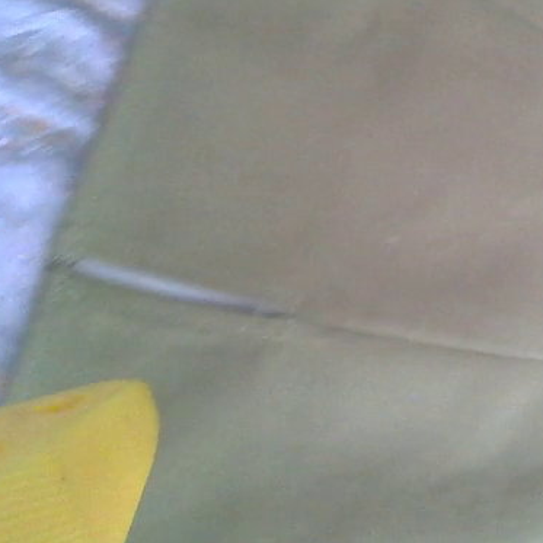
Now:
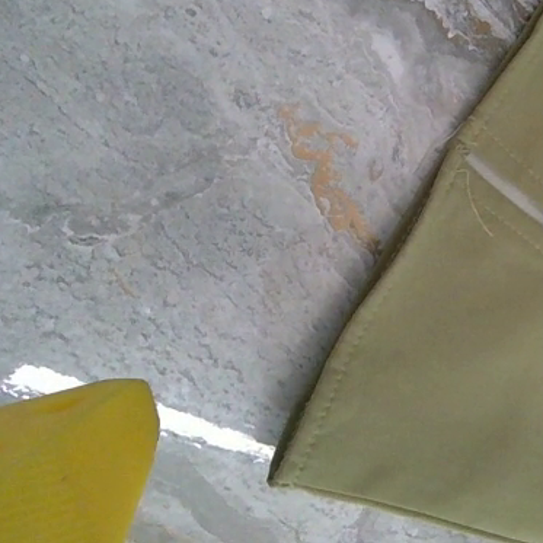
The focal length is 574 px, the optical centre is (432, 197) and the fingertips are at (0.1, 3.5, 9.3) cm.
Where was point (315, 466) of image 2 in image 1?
out of view
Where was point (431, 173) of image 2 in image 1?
[38, 290]
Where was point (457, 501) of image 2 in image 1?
out of view
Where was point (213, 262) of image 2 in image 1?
out of view
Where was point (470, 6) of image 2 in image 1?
[10, 110]
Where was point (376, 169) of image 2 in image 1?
out of view
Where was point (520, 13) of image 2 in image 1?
[82, 99]
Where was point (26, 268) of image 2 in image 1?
out of view
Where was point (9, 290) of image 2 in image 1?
out of view
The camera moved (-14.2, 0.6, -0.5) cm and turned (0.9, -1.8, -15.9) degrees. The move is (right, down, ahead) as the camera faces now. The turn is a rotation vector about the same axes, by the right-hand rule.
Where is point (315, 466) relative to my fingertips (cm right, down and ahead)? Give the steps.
In image 1: out of view, so can't triangulate
Estimated depth ≈ 19.8 cm
Right of the camera = (x - centre x) · depth / focal length = (315 - 432) · 19.8 / 574 = -4.0 cm
Down from the camera = (y - centre y) · depth / focal length = (466 - 197) · 19.8 / 574 = 9.3 cm
From the fingertips = (right, down, depth) - fingertips = (-4.0, 9.3, 19.8) - (0.1, 3.5, 9.3) = (-4.1, 5.8, 10.5) cm
Is that point where the fingertips would close? no
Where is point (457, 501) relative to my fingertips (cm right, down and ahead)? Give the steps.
In image 1: out of view, so can't triangulate
Estimated depth ≈ 22.8 cm
Right of the camera = (x - centre x) · depth / focal length = (457 - 432) · 22.8 / 574 = 1.0 cm
Down from the camera = (y - centre y) · depth / focal length = (501 - 197) · 22.8 / 574 = 12.1 cm
From the fingertips = (right, down, depth) - fingertips = (1.0, 12.1, 22.8) - (0.1, 3.5, 9.3) = (0.9, 8.6, 13.5) cm
Is that point where the fingertips would close? no
